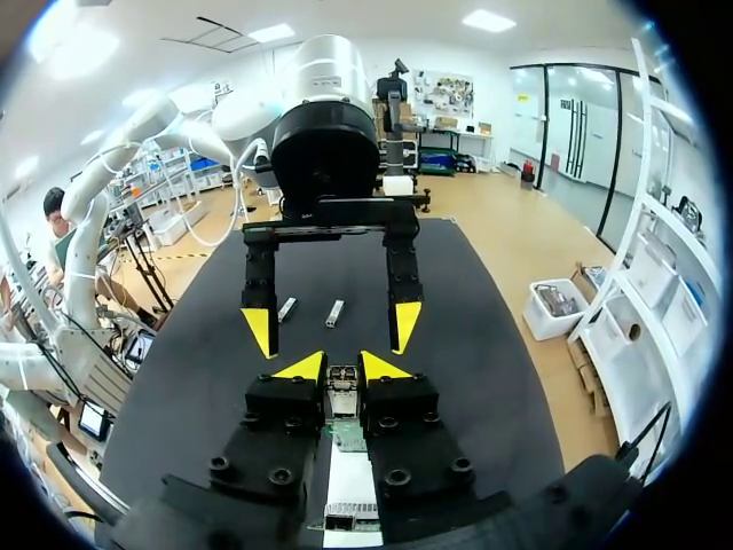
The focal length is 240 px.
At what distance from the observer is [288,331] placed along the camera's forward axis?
0.38 meters

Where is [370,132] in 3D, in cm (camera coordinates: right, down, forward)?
(1.2, -8.0, 12.8)

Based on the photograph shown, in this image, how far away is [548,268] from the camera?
1476 millimetres

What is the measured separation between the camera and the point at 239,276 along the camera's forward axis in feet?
1.65

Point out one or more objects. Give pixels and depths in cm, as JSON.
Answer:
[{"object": "spare modules", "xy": [286, 308], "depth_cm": 40.5}, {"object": "small metal optical module", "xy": [341, 389], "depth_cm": 10.4}]

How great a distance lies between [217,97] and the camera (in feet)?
9.08

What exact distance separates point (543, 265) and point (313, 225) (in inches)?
82.26

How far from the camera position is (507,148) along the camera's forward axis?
315.5cm

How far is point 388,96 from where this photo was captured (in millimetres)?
1679

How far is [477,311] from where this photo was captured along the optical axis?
372 mm

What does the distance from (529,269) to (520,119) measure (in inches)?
126.76

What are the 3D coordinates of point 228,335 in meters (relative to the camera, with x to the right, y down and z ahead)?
(-0.213, 0.119, 0.371)

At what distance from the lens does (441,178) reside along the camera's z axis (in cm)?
313.5

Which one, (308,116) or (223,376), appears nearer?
(308,116)

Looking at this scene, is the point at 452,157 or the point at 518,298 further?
the point at 452,157

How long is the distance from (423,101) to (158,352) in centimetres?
381.3

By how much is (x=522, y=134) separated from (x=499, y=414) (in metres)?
4.54

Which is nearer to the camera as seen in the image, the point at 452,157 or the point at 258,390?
the point at 258,390
